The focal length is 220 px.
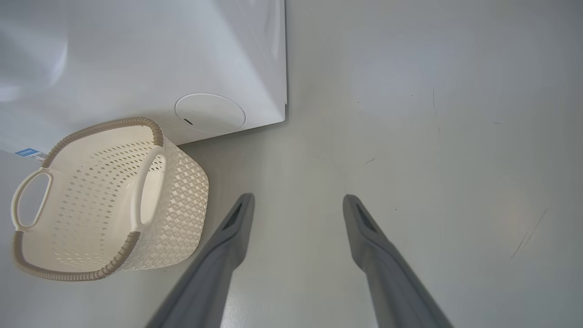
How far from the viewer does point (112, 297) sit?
38.1cm

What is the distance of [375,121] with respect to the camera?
34.7 centimetres

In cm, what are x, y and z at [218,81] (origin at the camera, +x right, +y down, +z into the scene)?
(-8.9, -10.2, 28.2)

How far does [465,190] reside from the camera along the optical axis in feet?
0.896

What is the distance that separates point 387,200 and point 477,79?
227mm

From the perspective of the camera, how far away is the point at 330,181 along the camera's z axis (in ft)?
1.093

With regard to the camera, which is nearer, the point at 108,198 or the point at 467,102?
the point at 467,102

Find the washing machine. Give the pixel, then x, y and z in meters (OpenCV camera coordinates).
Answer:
[136,55], at (-0.166, -0.116, 0.240)

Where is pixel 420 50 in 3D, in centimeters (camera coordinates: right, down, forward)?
(21.9, -18.8, 37.1)

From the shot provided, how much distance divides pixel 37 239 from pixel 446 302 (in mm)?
591

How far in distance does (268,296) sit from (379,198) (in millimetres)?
198

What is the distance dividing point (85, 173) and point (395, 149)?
548 mm

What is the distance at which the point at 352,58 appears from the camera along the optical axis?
410 mm

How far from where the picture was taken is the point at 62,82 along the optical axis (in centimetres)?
26.9

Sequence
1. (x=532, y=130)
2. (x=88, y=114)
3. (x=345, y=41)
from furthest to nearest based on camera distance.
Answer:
(x=345, y=41) > (x=88, y=114) > (x=532, y=130)

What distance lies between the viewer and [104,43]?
0.224 m

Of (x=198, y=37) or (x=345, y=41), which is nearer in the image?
(x=198, y=37)

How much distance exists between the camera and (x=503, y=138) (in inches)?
11.07
